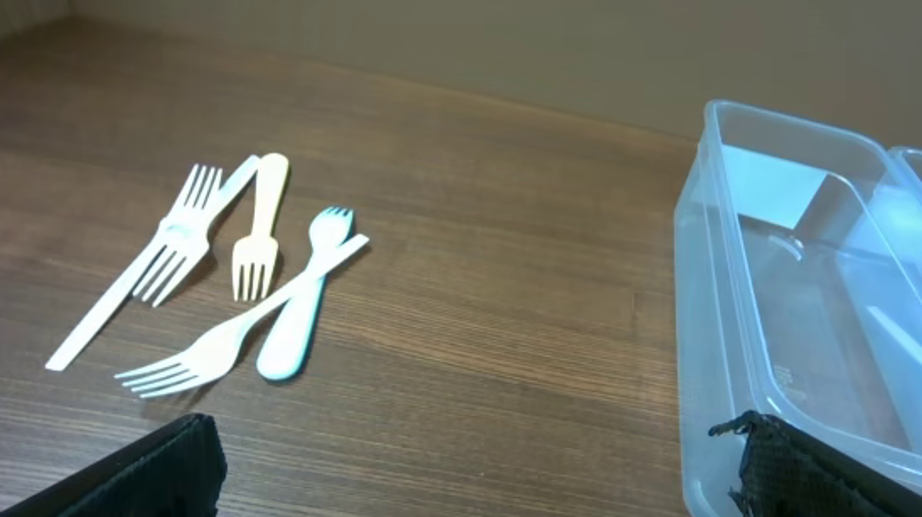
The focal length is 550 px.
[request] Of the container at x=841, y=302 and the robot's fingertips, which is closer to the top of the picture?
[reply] the container at x=841, y=302
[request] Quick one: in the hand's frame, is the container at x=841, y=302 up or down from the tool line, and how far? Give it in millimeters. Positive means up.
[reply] -144
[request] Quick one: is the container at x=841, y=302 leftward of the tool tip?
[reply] no
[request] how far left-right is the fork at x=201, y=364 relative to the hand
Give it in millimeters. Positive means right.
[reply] -145
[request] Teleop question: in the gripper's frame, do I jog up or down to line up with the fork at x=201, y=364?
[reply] down
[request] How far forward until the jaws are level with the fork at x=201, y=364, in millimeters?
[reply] 153
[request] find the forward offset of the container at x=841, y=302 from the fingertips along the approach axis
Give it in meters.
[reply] 0.277
